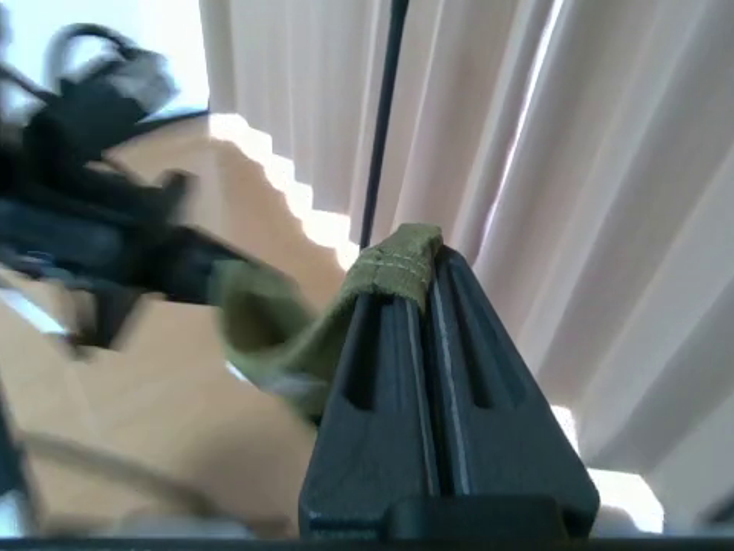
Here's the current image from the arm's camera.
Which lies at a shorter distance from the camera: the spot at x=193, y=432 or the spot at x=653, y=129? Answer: The spot at x=653, y=129
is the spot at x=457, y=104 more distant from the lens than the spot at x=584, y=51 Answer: Yes
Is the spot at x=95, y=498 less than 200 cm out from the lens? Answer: Yes
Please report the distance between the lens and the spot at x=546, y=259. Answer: Roughly 95.7 cm
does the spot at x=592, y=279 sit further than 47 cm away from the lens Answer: Yes
